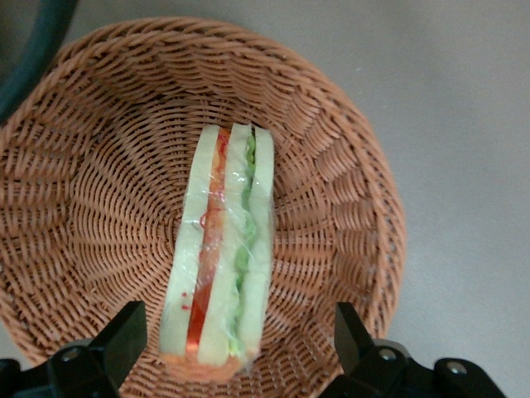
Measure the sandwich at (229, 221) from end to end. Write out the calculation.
Physical size ≈ 15.2 cm
Opposite edges: (202, 381), (246, 125)
Apparent size = √((246 - 202)² + (381 - 125)²) = 260 px
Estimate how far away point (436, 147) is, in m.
0.237
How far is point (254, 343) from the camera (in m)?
0.143
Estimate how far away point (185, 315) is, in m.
0.143
